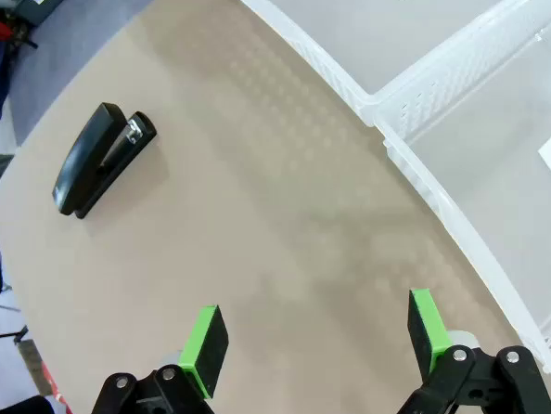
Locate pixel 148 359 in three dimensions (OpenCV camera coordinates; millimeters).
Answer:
(-116, 139, 271)

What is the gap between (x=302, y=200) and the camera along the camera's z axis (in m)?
0.252

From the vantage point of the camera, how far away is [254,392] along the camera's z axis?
24.4 centimetres

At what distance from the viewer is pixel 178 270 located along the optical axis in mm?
272

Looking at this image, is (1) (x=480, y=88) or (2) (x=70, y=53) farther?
(2) (x=70, y=53)

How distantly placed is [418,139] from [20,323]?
2.097m

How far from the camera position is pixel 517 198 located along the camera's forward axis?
0.208m

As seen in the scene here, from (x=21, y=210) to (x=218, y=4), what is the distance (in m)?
0.337

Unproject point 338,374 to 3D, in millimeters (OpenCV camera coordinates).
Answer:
(47, 127, 230)

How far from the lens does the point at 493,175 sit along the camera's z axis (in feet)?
0.704

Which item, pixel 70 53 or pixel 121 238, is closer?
pixel 121 238

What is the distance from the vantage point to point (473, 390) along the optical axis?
81 mm

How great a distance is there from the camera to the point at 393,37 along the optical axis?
24.5 centimetres

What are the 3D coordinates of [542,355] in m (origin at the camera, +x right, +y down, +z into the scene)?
(0.148, 0.082, 0.131)

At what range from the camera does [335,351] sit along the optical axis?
233mm

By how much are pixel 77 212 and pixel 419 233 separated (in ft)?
1.019

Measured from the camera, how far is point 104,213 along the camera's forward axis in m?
0.299

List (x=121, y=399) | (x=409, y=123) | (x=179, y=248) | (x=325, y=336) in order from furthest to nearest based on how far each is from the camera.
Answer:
(x=179, y=248)
(x=325, y=336)
(x=409, y=123)
(x=121, y=399)

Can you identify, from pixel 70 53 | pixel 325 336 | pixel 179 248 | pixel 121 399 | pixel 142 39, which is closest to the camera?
pixel 121 399

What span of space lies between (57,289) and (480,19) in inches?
17.63

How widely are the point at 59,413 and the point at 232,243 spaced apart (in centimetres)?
186.3

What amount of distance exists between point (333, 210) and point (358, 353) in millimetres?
109

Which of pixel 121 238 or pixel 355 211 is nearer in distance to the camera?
pixel 355 211
